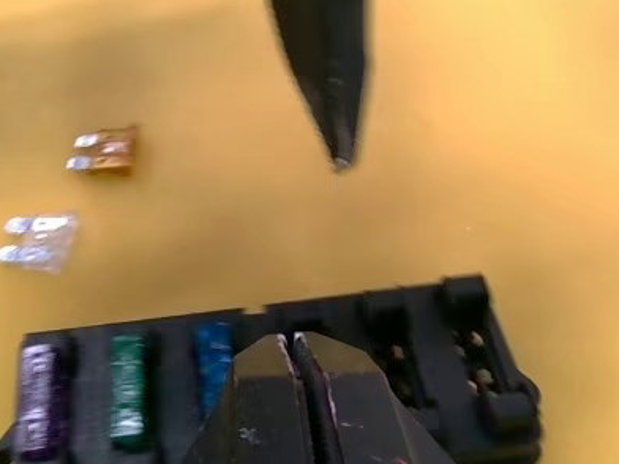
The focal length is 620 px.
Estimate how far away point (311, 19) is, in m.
0.117
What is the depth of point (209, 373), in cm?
11.4
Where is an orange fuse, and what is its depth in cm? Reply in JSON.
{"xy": [105, 149], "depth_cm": 17.3}
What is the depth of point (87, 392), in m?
0.114
